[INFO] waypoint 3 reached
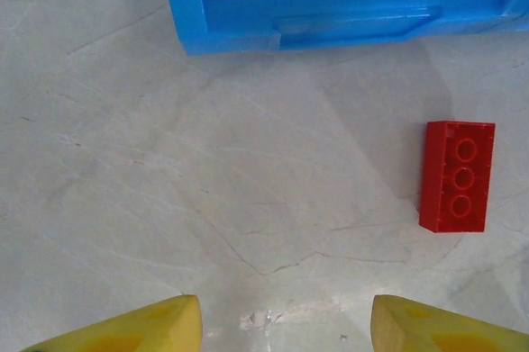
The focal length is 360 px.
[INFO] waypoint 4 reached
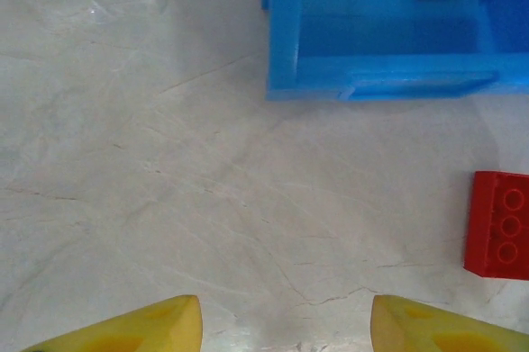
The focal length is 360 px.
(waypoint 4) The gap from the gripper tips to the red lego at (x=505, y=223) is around 17.9 centimetres.
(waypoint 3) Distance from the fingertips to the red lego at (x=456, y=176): 15.2 centimetres.
